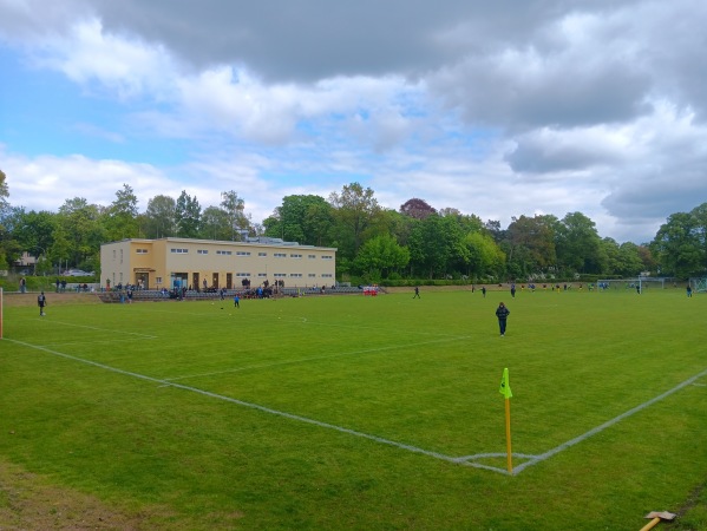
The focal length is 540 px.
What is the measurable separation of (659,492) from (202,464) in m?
5.85

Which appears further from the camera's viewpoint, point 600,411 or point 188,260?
point 188,260

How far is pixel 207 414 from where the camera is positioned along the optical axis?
1013 cm

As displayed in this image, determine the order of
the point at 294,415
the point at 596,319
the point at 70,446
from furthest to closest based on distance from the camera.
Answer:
the point at 596,319 > the point at 294,415 > the point at 70,446

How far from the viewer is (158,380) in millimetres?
13379

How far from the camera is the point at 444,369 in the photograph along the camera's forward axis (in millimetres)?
14848

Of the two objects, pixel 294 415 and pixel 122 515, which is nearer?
pixel 122 515

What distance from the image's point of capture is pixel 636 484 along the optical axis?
6.74 m

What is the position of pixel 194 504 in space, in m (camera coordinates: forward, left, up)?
(6.17, 1.82, -2.73)

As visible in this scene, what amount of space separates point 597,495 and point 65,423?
8568mm

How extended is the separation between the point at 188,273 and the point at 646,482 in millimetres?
66600

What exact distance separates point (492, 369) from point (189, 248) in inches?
2343

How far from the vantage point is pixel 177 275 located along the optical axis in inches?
2681

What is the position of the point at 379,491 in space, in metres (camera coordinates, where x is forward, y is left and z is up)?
(6.56, -0.32, -2.75)

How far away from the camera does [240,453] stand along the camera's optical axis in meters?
7.93

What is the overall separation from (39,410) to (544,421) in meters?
9.48

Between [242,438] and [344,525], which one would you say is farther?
[242,438]

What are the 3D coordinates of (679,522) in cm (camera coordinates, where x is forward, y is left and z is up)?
(571, -344, -272)

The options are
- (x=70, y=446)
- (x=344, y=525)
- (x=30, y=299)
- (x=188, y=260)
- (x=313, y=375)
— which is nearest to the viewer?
(x=344, y=525)

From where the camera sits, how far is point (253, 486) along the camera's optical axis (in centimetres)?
668

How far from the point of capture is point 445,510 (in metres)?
6.02

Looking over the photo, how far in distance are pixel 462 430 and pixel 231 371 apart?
24.9ft

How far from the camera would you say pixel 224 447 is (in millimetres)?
8197
